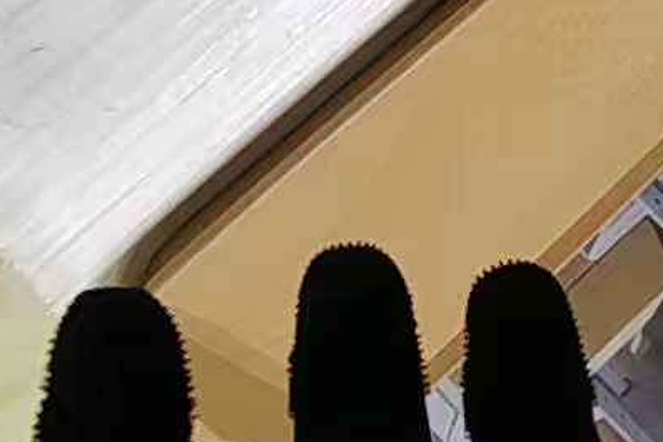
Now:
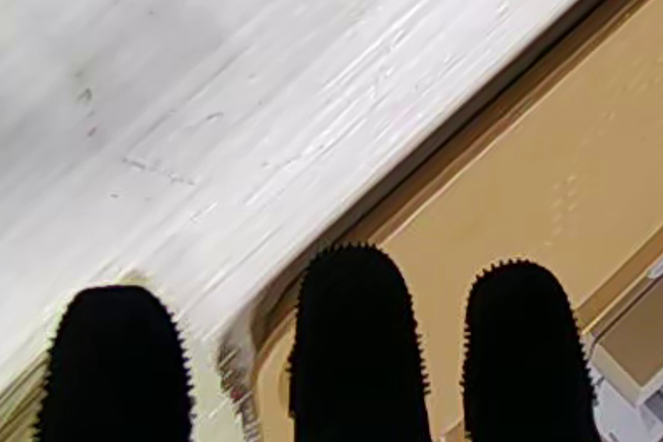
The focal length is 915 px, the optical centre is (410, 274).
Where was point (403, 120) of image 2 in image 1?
[277, 72]
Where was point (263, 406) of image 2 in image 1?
hidden
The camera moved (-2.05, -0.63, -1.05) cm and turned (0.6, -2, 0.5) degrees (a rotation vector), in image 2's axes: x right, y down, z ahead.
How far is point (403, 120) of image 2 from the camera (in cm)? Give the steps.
Same point in image 1: (277, 72)
Lens distortion: small
Without the rotation = (277, 72) rotated by (-0.6, 2, -0.5) degrees = (308, 84)
Shift in x = 308 - 403 = -95 px
Pixels from centre = 308 - 410 = -102 px
Depth = (focal length × move right - pixels from centre × move ahead) / shift = (915 × (-2.05) - (-102) × (-1.05)) / (-95) = (-1875.75 - 107.1) / (-95) = -1982.85 / (-95) = 20.9 cm
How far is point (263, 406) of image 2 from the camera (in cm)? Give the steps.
Same point in image 1: hidden, so can't triangulate
Depth by eye ≈ 23.2 cm
